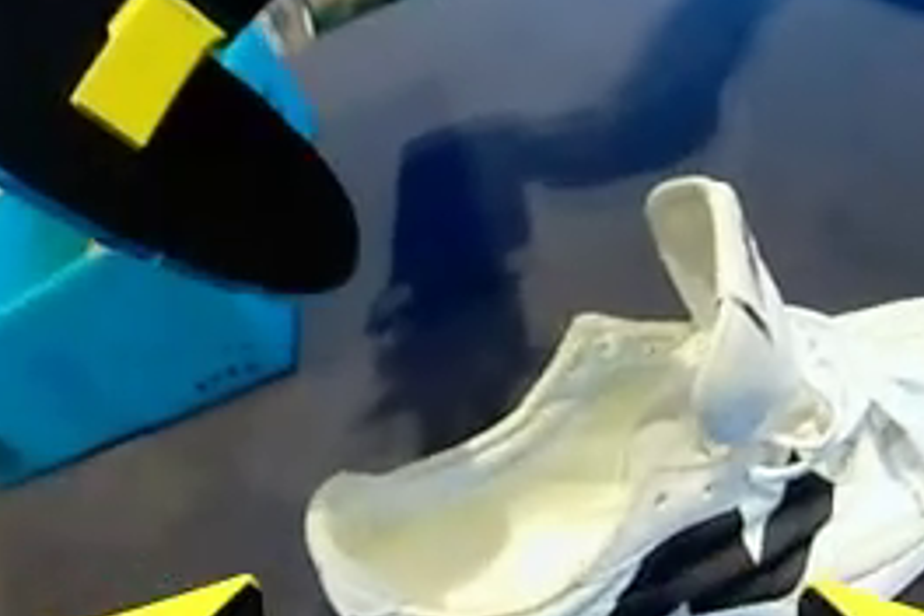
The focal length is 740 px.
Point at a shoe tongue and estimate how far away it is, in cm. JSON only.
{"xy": [747, 362], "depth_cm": 18.1}
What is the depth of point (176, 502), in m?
0.417
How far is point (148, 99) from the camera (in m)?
0.152
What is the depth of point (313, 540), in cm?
21.8
